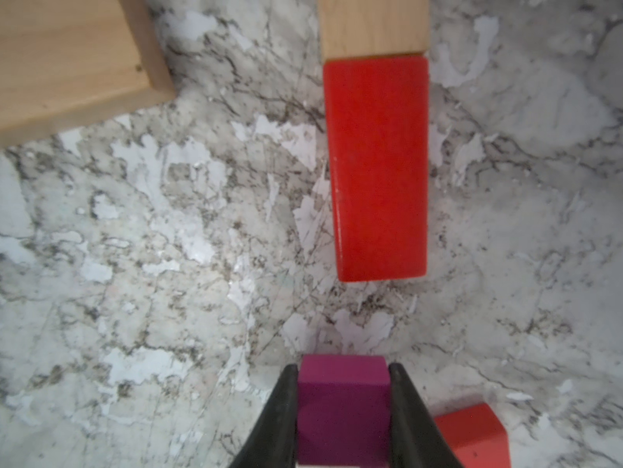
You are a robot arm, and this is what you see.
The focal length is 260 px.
(1) Camera distance of the point at column 291, row 47? Use inches. Tell me briefly.
Solution: Maybe 3.2 inches.
(2) How much is the distance from the point at column 152, row 219 to the point at column 267, row 338? Use inches. Tell me briefly.
Solution: They're about 2.3 inches apart.
(3) The point at column 291, row 47 and the point at column 123, row 441: distance? Use inches. Tell me briefly.
Solution: The distance is about 6.1 inches.
(4) What's the distance from my viewpoint to the point at column 152, row 219? Use inches. Tell me briefly.
Solution: Roughly 3.8 inches.
